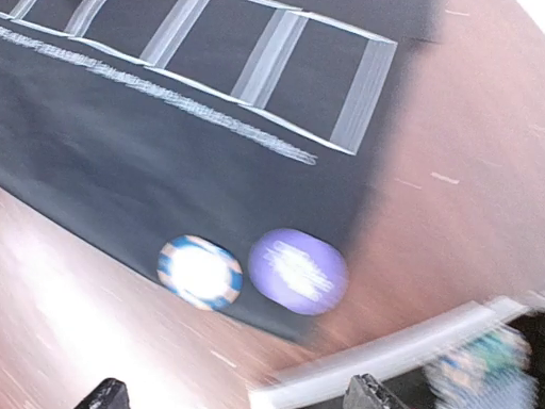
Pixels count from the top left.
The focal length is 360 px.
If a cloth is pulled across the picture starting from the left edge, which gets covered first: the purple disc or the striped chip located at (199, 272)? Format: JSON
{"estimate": "the striped chip"}

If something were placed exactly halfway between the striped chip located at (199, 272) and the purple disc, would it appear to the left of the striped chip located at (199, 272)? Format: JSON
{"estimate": "no"}

